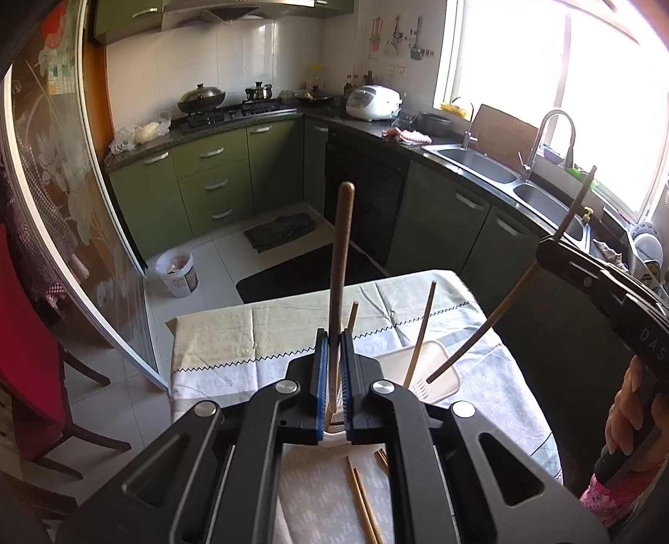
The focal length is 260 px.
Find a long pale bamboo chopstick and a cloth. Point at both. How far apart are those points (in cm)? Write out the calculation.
Long pale bamboo chopstick: pixel (417, 354), depth ≈ 23.7 cm
Cloth: pixel (270, 234), depth ≈ 174.2 cm
Gap in the image plane ≈ 62.2 cm
Depth gap = 174.2 - 23.7 = 150.5 cm
Distance = √(gap in the image plane² + depth gap²) = √(62.2² + 150.5²) = 162.8 cm
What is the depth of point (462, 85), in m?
1.117
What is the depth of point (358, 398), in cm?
7.5
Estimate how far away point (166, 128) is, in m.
1.180
